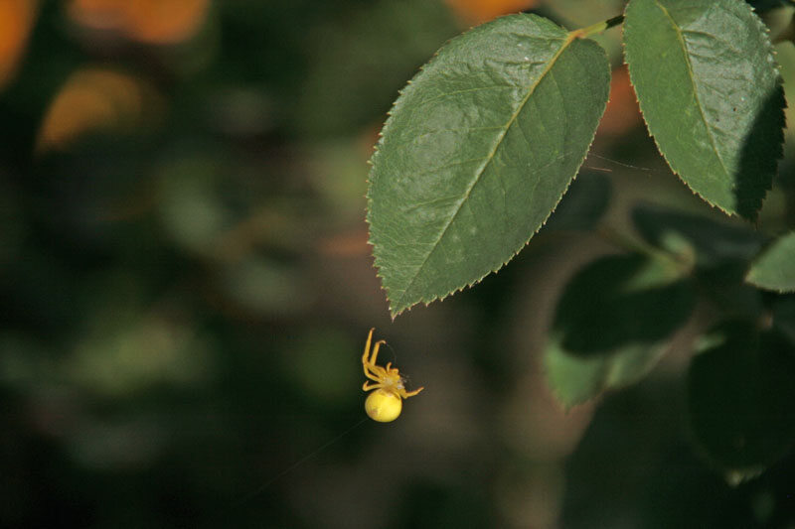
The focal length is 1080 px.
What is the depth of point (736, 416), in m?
0.191
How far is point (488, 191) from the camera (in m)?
0.149
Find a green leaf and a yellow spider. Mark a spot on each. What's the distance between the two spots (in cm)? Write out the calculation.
Green leaf: pixel (480, 155), depth ~ 15.0 cm
Yellow spider: pixel (383, 385), depth ~ 21.1 cm
Difference across the image ~ 4.1 cm
Depth difference = 21.1 - 15.0 = 6.1 cm
Distance = sqrt(difference across the image**2 + depth difference**2) = sqrt(4.1**2 + 6.1**2) = 7.3 cm
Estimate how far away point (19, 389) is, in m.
0.314
